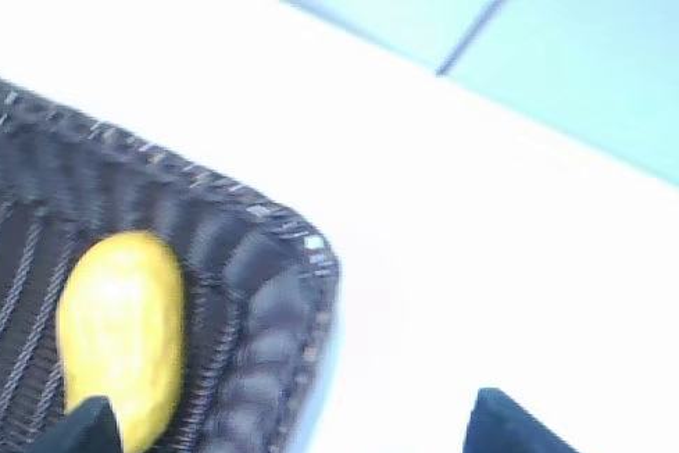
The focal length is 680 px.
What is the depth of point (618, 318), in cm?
46.0
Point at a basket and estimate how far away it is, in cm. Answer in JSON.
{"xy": [261, 361], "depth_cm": 36.5}
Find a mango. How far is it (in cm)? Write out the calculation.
Pixel: (122, 341)
Endpoints: (57, 346), (183, 346)
Apparent size = 183 - 57 = 126 px
Real size ≈ 6.7 cm
Depth = focal length · real size / apparent size = 680 · 6.7 / 126 = 36.2 cm
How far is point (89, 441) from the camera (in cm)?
10.3
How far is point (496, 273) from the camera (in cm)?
45.3
